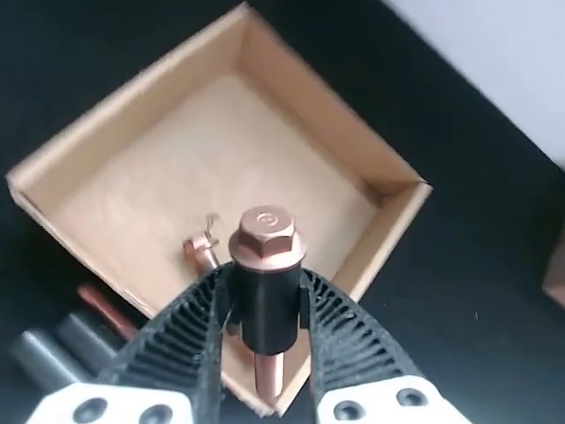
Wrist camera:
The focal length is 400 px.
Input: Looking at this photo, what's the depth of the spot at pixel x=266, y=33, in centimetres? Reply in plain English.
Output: From the viewpoint of this photo, the spot at pixel x=266, y=33 is 25.2 centimetres away.
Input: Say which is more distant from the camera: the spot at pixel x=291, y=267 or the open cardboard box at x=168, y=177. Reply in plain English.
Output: Of the spot at pixel x=291, y=267 and the open cardboard box at x=168, y=177, the one with the larger depth is the open cardboard box at x=168, y=177.
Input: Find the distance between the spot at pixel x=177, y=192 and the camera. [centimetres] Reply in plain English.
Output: From the viewpoint of this photo, the spot at pixel x=177, y=192 is 23.6 centimetres away.
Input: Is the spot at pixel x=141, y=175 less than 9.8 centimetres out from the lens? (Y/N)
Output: N
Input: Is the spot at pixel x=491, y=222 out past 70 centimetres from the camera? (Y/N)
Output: N
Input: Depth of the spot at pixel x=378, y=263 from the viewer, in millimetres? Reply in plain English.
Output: Along the camera's viewing axis, the spot at pixel x=378, y=263 is 220 millimetres out.
